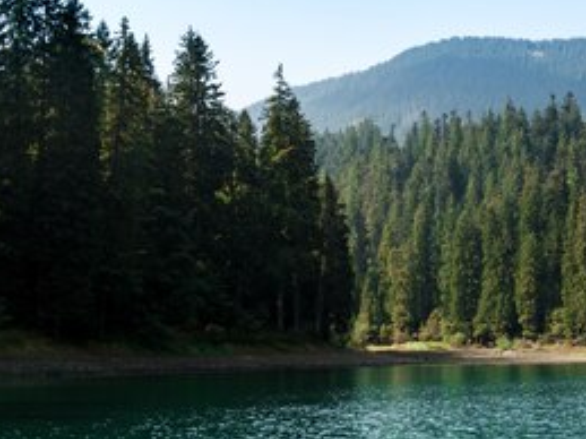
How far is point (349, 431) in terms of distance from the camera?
4235 centimetres

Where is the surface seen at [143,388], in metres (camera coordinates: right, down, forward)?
(-8.54, 9.82, 64.27)

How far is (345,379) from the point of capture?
78.3 meters

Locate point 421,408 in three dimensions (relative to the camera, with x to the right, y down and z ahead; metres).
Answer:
(6.29, 9.22, 52.20)

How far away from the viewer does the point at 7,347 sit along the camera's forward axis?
226 feet

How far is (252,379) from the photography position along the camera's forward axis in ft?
249

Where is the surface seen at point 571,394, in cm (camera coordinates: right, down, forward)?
(1567, 991, 5943)

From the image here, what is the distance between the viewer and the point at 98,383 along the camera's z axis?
220 feet

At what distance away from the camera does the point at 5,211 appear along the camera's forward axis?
7175 cm

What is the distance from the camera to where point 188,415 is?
48.3m

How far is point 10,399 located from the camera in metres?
54.7

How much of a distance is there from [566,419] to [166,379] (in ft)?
114

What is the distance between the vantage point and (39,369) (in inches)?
2739

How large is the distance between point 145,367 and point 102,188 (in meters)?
12.6

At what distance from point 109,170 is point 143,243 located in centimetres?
564

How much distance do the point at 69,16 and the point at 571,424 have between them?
2043 inches
